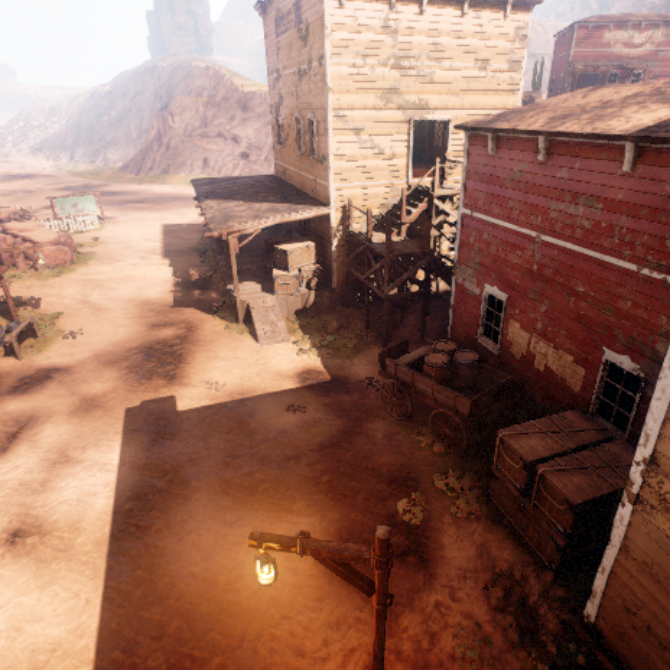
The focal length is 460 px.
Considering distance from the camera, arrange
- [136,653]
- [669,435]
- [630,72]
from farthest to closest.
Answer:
[630,72]
[136,653]
[669,435]

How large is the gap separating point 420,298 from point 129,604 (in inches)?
605

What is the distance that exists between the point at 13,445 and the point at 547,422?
12693 millimetres

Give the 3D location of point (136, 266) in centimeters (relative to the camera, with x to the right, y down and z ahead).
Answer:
(-1050, -366, 2529)

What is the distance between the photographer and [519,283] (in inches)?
426

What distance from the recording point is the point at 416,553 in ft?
28.4

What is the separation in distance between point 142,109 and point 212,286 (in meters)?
59.9

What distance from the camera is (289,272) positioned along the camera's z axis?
1806cm

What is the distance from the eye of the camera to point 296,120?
19848mm

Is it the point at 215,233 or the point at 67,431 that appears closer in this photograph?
the point at 67,431

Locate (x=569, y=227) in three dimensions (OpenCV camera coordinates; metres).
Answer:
(4.77, -2.18, 9.07)

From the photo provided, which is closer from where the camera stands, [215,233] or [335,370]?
[335,370]

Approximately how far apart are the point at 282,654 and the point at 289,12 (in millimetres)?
21004

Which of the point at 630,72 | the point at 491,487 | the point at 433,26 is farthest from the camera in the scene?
the point at 630,72

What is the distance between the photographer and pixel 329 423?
486 inches

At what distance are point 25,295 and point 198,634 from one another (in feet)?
62.7

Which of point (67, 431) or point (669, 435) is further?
point (67, 431)

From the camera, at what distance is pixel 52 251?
81.4ft

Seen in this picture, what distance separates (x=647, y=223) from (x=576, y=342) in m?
2.82

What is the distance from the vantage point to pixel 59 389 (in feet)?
47.2

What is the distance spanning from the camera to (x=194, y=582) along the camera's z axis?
8381mm

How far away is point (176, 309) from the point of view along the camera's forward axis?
64.7ft

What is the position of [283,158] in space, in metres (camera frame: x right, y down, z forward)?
(-2.52, -8.92, 23.43)
